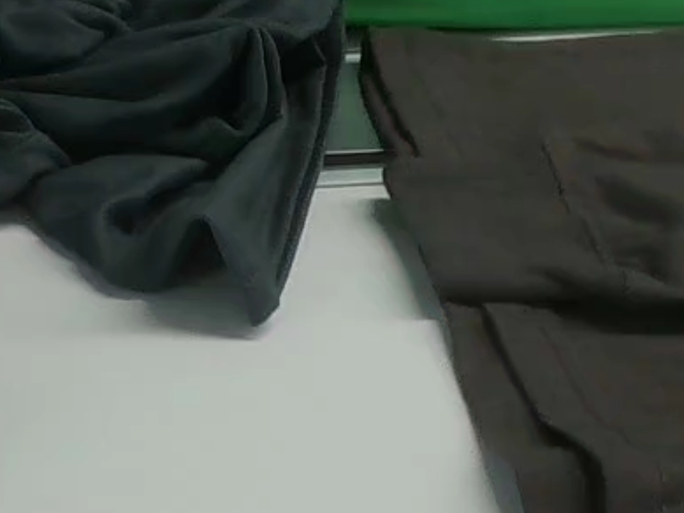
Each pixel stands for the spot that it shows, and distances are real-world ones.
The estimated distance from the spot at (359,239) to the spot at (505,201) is 48 millimeters.
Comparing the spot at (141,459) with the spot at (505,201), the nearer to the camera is the spot at (141,459).
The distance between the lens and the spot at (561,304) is 477 millimeters.
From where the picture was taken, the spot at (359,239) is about 517 millimeters away.
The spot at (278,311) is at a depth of 474 millimeters.
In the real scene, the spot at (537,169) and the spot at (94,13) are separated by 157 millimeters, point to point.
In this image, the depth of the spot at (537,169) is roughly 548 millimeters.
